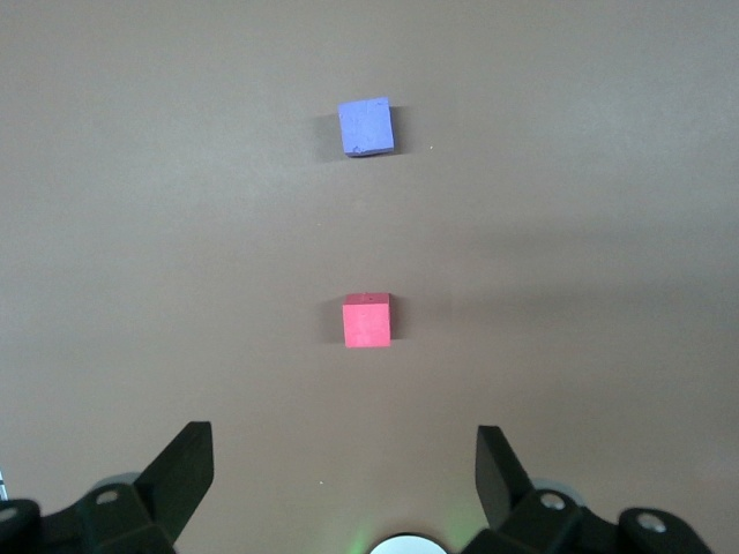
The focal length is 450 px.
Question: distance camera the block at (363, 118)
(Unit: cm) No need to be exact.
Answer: around 54 cm

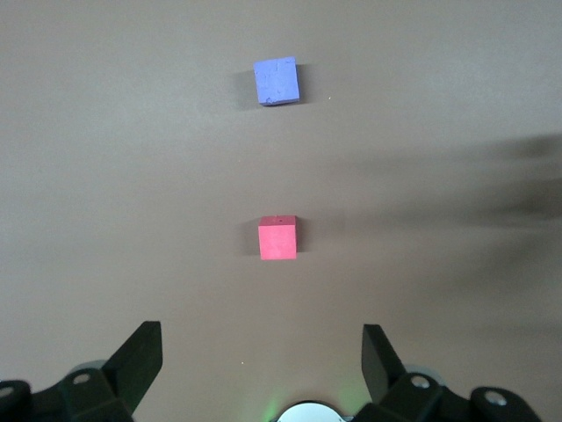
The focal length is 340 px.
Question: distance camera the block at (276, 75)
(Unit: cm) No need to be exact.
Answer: around 50 cm

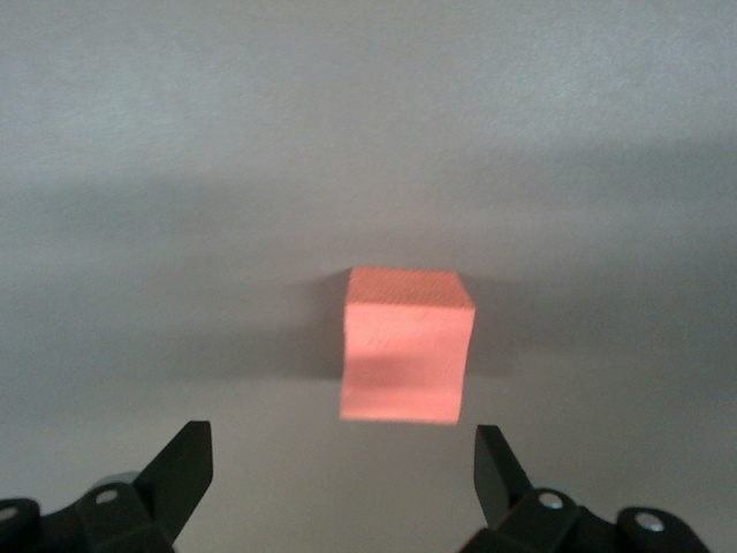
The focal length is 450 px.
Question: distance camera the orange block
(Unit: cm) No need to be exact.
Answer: around 20 cm

